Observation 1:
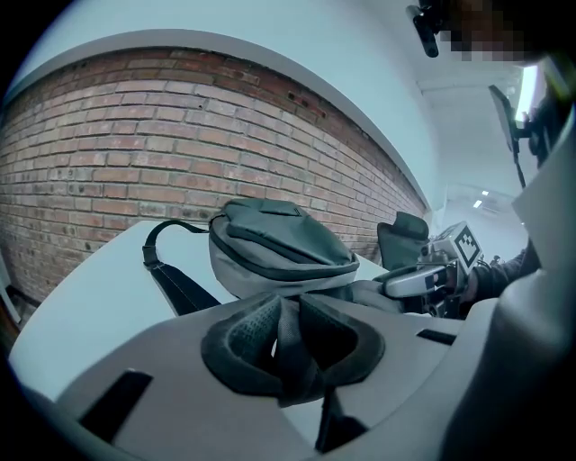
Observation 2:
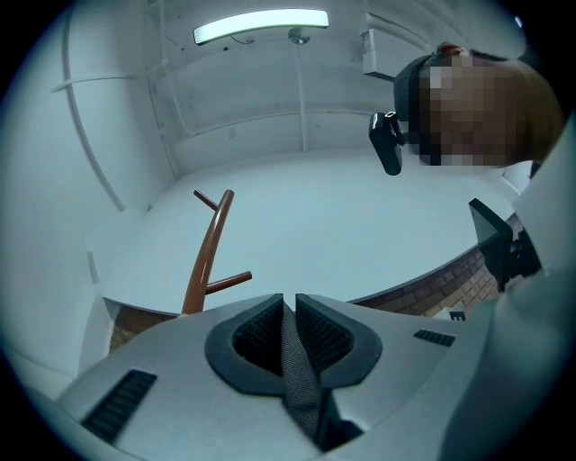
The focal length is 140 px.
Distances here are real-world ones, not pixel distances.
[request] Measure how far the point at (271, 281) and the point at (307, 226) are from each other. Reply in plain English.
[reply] Straight-line distance, the point at (271, 281) to the point at (307, 226): 31.5 centimeters.
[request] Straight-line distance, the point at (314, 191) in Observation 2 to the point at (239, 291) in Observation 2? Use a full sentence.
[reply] Going straight from the point at (314, 191) in Observation 2 to the point at (239, 291) in Observation 2 covers 73.3 centimeters.
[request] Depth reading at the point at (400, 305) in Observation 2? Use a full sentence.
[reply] The camera's distance to the point at (400, 305) in Observation 2 comes out to 45.2 centimeters.
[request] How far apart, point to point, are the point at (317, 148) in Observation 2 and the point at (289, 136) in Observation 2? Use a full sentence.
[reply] A straight line from the point at (317, 148) in Observation 2 to the point at (289, 136) in Observation 2 would be 38.9 centimeters long.
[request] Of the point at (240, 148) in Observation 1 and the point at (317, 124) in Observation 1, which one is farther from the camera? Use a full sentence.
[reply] In terms of distance to the camera, between the point at (317, 124) in Observation 1 and the point at (240, 148) in Observation 1 the larger belongs to the point at (317, 124) in Observation 1.
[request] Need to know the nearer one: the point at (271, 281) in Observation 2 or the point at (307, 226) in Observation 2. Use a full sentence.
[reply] Of the point at (271, 281) in Observation 2 and the point at (307, 226) in Observation 2, the camera is closer to the point at (271, 281) in Observation 2.
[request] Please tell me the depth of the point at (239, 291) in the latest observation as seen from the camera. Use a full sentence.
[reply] The camera depth at the point at (239, 291) in the latest observation is 46.0 centimeters.
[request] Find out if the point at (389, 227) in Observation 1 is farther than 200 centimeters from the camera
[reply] Nope.
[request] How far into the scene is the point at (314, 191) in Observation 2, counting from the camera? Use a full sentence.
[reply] The estimated depth of the point at (314, 191) in Observation 2 from the camera is 88.6 centimeters.
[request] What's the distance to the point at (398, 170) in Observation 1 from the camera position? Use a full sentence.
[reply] The point at (398, 170) in Observation 1 lies at roughly 109.1 centimeters from the camera.
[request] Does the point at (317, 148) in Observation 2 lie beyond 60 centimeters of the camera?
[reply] Yep.
